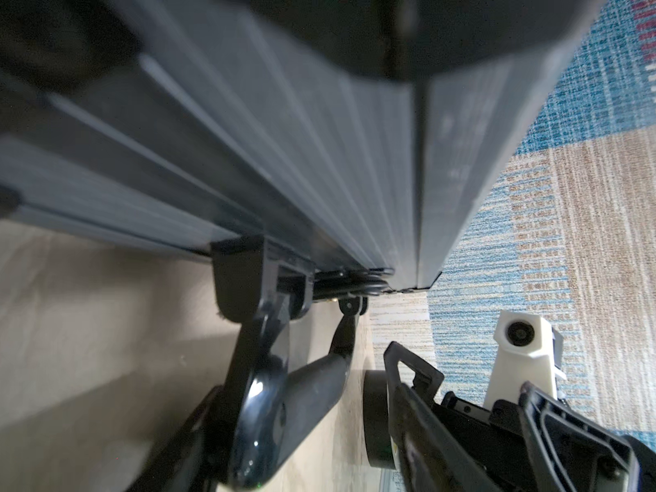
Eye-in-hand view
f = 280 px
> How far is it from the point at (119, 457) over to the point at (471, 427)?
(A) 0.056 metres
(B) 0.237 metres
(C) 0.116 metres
(B) 0.237 metres
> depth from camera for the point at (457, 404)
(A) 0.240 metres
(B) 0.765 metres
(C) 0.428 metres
(A) 0.240 metres
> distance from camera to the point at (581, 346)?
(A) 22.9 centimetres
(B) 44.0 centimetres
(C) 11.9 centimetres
(B) 44.0 centimetres
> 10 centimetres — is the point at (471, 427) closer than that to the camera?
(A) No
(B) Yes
(A) No
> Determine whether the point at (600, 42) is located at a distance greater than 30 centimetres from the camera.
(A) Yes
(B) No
(A) Yes
